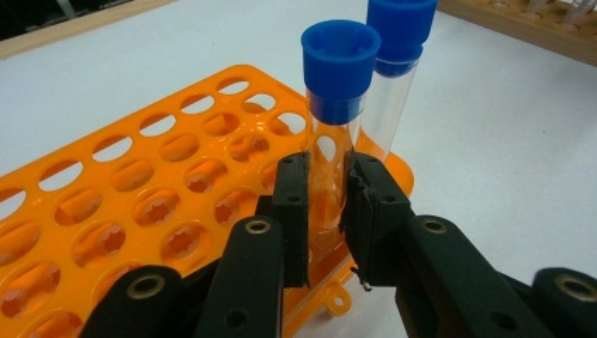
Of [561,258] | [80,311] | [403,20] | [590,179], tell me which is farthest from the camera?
[590,179]

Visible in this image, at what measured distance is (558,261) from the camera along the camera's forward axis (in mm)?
148

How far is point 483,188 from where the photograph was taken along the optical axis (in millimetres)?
177

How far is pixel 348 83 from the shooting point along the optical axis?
57 millimetres

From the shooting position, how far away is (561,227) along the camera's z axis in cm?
16.0

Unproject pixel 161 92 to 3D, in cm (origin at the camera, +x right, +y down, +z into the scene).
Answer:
(-11.0, -6.2, 24.5)

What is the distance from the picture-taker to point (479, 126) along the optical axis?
0.210 metres

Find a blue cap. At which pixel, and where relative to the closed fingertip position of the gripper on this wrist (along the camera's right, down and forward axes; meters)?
(338, 85), offset (-0.002, -0.023, -0.056)

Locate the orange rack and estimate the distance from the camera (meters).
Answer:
(142, 204), 0.121 meters

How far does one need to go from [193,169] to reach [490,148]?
0.182 m

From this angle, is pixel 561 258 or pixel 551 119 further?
pixel 551 119

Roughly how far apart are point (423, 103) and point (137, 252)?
0.207 metres

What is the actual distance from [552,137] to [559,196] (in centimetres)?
5.1

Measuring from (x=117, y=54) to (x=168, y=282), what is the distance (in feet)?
0.971

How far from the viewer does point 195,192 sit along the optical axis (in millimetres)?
124

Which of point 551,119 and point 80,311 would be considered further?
point 551,119

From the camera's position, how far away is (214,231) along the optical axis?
112mm

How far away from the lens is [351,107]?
63mm

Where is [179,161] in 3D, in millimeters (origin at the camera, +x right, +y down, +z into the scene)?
(-52, -4, 134)
